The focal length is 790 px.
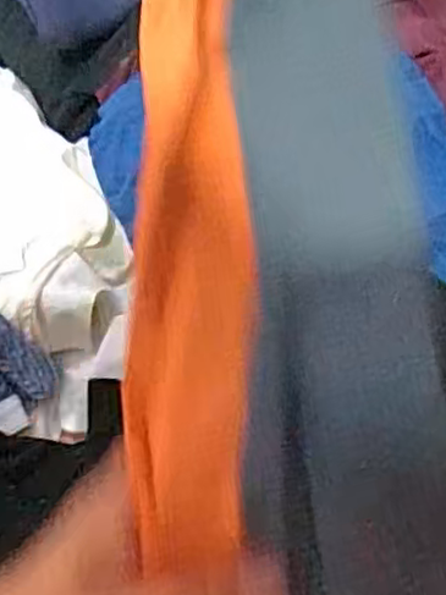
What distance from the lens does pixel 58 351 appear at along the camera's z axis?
75.8 centimetres

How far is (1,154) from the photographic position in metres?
0.811

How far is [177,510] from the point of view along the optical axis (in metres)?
0.271

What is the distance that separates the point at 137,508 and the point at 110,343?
0.495m

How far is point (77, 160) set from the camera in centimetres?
80.4

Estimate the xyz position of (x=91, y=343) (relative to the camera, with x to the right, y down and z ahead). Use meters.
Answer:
(-0.122, 0.040, 0.762)

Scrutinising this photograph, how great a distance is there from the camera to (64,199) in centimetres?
78.2

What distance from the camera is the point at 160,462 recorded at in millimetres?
270

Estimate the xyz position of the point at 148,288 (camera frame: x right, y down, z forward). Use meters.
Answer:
(-0.025, -0.004, 0.270)

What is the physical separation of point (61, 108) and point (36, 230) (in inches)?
6.40

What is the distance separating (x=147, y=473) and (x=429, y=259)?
1.102 feet

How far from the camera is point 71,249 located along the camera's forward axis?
77.1cm

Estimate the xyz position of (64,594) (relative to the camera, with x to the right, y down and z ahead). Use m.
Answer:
(-0.052, 0.097, 0.286)

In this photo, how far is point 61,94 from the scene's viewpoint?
83.8cm

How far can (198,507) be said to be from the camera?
0.269 meters

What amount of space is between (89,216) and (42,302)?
9.9 centimetres
